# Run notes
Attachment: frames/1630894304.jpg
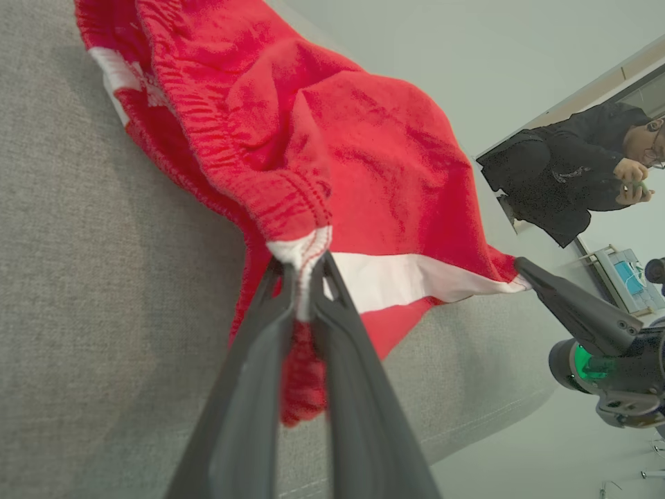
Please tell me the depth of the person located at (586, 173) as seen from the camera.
about 147.4 cm

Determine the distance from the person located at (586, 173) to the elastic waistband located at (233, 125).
about 173.6 cm

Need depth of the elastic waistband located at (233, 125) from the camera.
about 13.1 cm

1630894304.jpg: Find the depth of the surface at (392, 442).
about 5.9 cm

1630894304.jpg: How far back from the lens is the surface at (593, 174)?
about 145.8 cm

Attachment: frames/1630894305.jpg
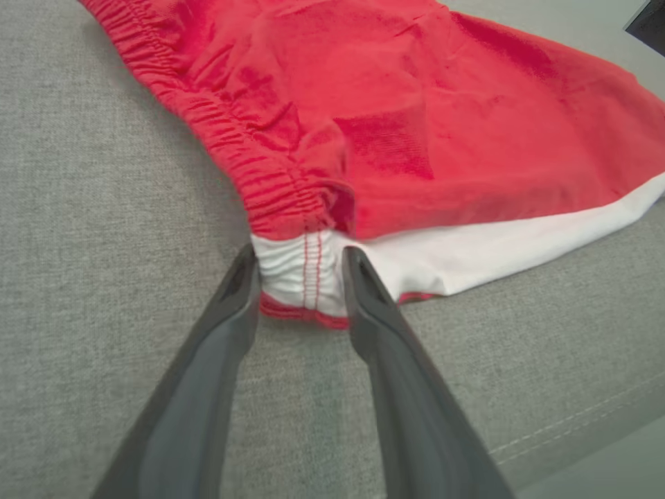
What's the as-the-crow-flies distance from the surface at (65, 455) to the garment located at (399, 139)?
about 16.1 cm

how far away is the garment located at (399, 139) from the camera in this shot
about 15.1 cm

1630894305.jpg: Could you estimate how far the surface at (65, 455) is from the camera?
about 8.0 cm

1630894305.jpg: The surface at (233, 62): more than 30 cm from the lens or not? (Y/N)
N

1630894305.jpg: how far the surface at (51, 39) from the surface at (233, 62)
about 9.0 cm

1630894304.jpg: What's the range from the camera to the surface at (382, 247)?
about 22.9 cm

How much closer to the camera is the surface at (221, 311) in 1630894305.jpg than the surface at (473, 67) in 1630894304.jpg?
82.4 cm

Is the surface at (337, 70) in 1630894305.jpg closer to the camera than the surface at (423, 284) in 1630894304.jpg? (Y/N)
Y

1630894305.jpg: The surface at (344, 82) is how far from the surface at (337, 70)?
about 0.8 cm

